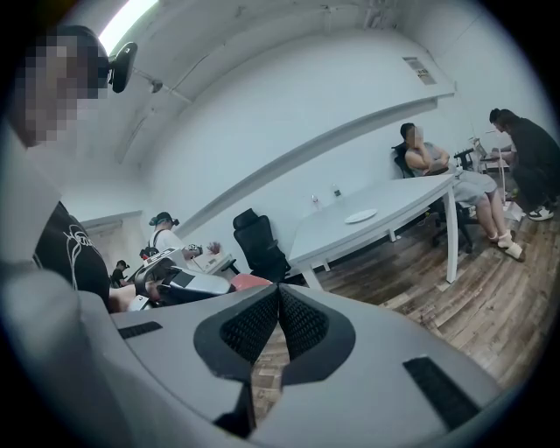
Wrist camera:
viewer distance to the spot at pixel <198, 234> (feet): 6
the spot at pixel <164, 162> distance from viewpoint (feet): 5
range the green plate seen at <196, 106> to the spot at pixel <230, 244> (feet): No green plate in this image.
